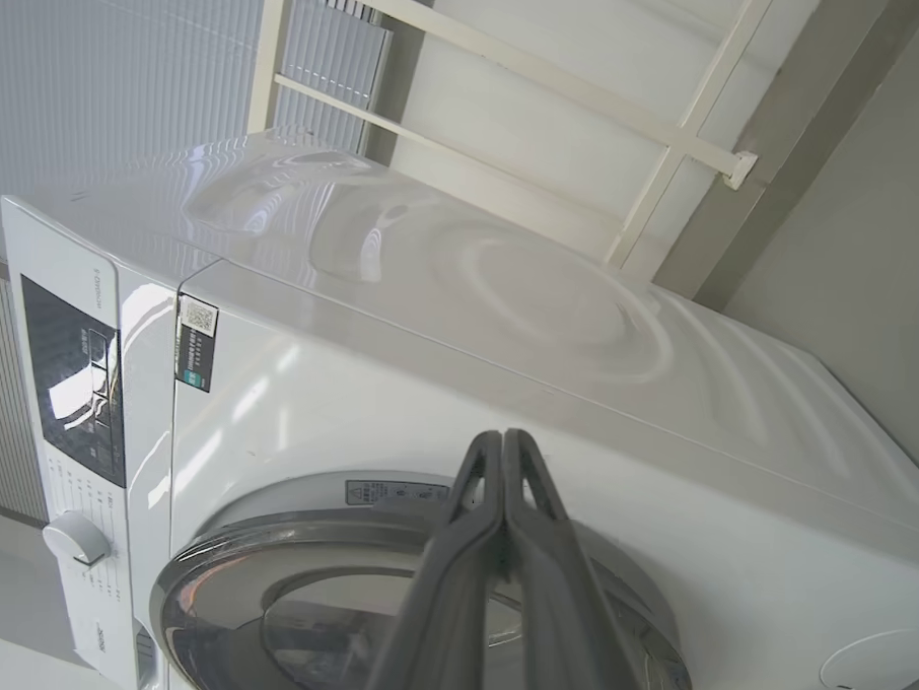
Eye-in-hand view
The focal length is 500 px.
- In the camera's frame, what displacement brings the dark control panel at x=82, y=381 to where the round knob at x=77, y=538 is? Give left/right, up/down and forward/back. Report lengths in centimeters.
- 7.5 centimeters to the left, 14.0 centimeters down, 8.3 centimeters forward
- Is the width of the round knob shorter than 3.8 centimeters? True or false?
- false
